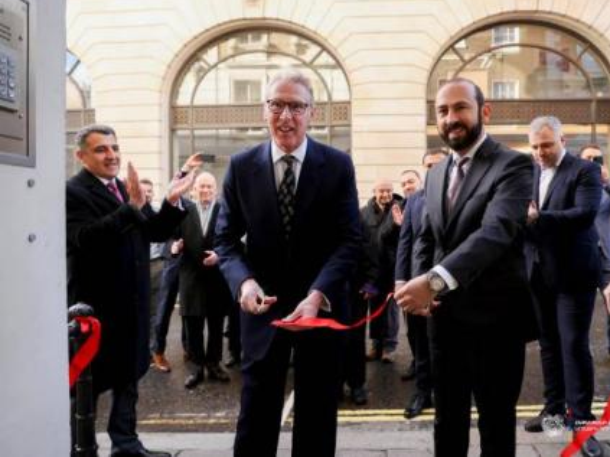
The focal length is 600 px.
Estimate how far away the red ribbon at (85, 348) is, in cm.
240.4
